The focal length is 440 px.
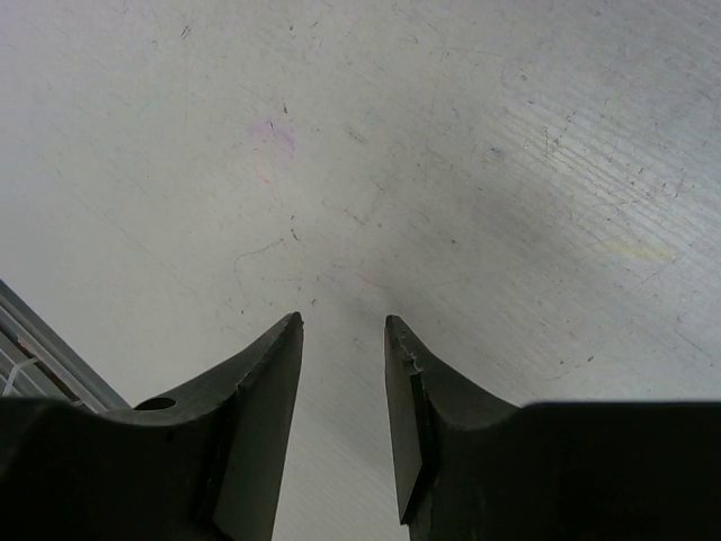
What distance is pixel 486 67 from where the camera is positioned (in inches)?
6.65

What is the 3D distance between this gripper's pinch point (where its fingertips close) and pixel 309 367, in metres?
0.078

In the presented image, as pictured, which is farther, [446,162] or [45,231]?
[45,231]

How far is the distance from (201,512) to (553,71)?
17.5 cm

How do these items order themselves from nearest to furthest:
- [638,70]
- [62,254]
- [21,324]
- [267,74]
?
1. [638,70]
2. [267,74]
3. [62,254]
4. [21,324]

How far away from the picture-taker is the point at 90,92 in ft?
0.783

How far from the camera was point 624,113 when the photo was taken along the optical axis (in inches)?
6.13

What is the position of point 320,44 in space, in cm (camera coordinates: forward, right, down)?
(19.0, -1.8, -10.1)

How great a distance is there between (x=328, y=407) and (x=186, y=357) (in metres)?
0.088

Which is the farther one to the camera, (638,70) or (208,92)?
(208,92)

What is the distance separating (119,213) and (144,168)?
32 mm

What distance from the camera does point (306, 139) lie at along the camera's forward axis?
199 mm

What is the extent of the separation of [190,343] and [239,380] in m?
0.170

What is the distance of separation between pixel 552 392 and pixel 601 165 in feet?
0.300

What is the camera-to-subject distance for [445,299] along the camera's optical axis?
0.190 meters

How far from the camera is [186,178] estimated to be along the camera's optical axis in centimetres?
22.6

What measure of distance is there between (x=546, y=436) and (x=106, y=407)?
31.7 cm

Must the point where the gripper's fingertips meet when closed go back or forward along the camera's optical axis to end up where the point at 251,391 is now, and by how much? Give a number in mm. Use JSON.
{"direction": "back", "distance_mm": 65}

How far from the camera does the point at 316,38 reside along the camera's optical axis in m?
0.190

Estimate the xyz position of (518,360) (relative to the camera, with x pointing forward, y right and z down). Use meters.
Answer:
(0.183, 0.066, 0.035)

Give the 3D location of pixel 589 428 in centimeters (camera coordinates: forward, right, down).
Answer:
(3.4, 1.8, 1.2)

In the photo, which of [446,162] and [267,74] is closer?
[446,162]

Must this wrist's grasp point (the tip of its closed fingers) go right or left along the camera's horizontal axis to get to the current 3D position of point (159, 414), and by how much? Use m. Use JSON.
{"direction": "left", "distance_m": 0.024}

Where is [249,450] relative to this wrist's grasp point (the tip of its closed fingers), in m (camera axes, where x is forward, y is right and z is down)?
(-0.069, -0.014, 0.015)

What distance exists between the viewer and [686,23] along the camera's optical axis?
146 millimetres

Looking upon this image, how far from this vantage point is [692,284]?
157 millimetres

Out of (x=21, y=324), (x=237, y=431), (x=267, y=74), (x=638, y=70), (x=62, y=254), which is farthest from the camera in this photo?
(x=21, y=324)
